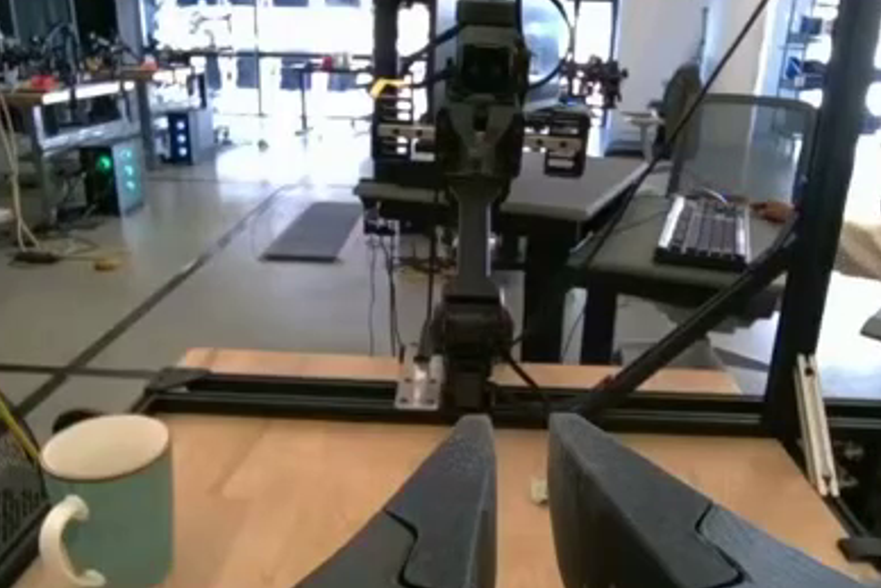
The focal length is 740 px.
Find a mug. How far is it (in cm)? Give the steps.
Pixel: (105, 539)
Edge pixels: (55, 505), (171, 505)
Size in the image = 171 - 55 = 116 px
True size ≈ 8.3 cm
Distance from the camera = focal length · true size / size in the image = 740 · 8.3 / 116 = 52.9 cm
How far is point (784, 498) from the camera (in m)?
0.725
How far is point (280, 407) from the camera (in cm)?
84.4
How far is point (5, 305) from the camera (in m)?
3.372
